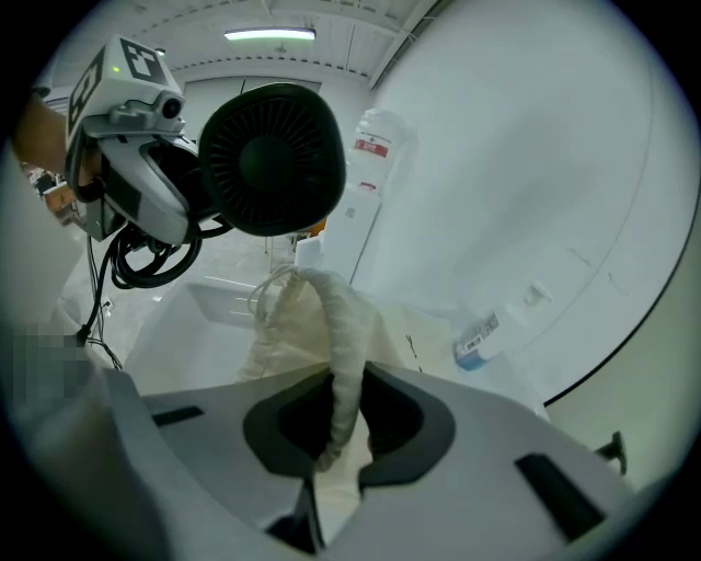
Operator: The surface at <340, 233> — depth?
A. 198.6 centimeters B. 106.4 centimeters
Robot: B
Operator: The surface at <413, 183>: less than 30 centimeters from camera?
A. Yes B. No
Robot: B
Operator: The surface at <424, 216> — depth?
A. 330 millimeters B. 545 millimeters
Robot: B
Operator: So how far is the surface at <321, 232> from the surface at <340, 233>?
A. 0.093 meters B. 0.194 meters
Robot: B
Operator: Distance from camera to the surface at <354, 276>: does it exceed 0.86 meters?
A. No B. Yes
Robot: B
